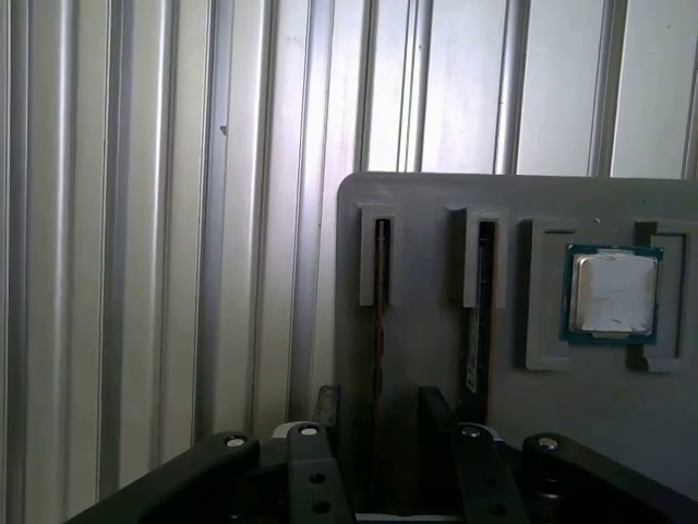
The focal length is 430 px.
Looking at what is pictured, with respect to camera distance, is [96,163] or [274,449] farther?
[96,163]

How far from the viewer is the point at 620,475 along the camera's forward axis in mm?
90

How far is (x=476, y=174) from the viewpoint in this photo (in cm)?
17.2

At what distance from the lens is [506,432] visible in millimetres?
175

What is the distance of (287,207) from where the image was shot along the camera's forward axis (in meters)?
0.18

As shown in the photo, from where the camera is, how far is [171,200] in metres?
0.18

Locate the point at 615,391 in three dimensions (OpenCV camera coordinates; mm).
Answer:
(109, 51, 175)

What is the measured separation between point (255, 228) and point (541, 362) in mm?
125

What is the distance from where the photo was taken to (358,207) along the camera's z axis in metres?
0.17

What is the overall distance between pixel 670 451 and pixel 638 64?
0.16 m

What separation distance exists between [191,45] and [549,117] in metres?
0.15

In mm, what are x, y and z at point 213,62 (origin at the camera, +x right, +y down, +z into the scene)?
(-55, -83, 174)

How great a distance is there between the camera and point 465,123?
0.17m

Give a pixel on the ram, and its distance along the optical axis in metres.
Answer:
(378, 317), 0.170 metres

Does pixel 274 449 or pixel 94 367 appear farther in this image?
pixel 94 367

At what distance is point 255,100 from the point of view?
17.4cm

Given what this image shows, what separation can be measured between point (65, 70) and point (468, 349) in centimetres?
19.7

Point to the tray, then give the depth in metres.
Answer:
(436, 201), 0.170 metres
